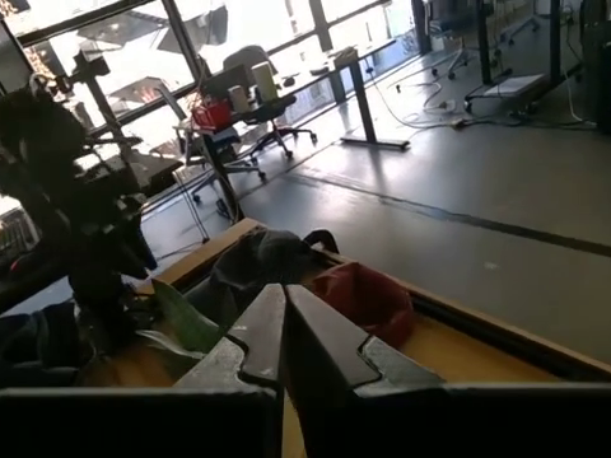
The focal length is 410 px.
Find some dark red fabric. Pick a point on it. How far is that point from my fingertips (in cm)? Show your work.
Where the fingertips would meet: pixel (291, 299), depth: about 10.9 cm
Dark red fabric: pixel (365, 297), depth: about 62.6 cm
Forward = object depth - fingertip depth = 62.6 - 10.9 = 51.7 cm
Right of the fingertips: about 16.4 cm
Down from the fingertips: about 8.5 cm
Straight-line distance = sqrt(forward^2 + right^2 + down^2) = sqrt(51.7^2 + 16.4^2 + 8.5^2) = 54.9 cm
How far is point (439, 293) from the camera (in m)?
1.848
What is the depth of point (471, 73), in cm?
393.4
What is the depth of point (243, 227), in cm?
107.5
